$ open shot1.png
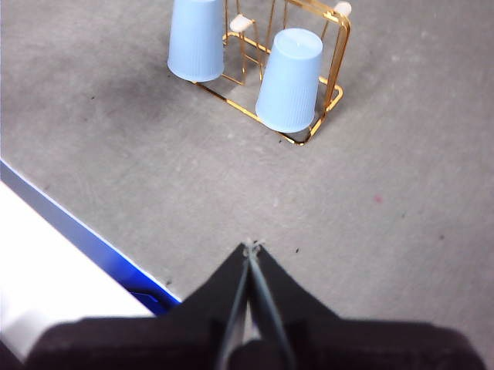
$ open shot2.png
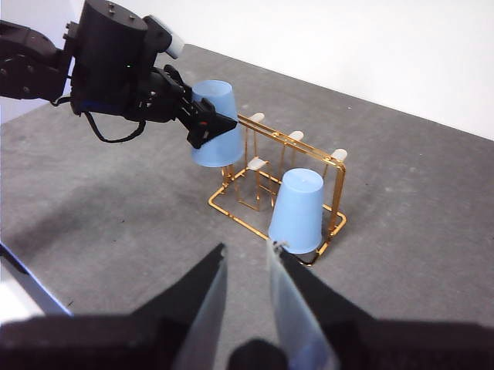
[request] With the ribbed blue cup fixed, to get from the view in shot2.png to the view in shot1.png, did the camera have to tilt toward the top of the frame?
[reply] no
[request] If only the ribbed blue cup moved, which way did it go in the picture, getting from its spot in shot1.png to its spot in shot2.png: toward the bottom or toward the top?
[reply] toward the bottom
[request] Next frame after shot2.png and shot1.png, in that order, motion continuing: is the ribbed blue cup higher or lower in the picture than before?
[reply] higher
